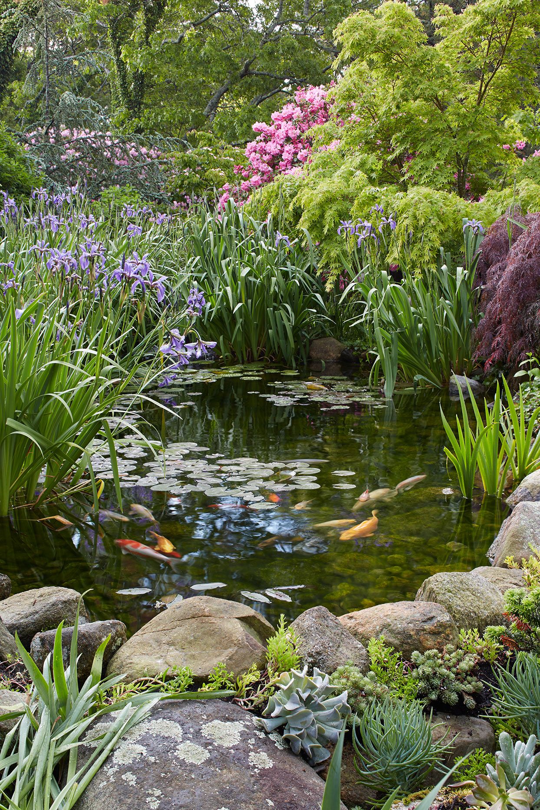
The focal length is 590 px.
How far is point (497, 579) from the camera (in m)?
2.006
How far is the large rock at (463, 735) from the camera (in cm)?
137.5
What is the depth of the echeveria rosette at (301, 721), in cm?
131.4
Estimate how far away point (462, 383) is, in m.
4.930
